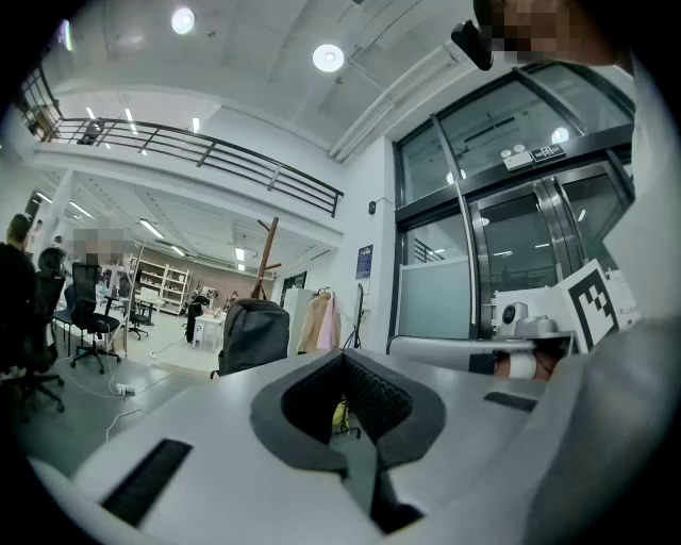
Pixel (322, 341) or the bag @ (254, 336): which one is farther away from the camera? pixel (322, 341)
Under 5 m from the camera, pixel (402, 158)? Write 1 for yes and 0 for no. 1
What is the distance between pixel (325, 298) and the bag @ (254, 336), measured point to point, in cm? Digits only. 138.8
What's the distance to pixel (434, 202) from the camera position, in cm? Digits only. 170.1
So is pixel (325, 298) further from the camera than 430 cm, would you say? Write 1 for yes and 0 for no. 0
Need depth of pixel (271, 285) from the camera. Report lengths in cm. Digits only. 651.2
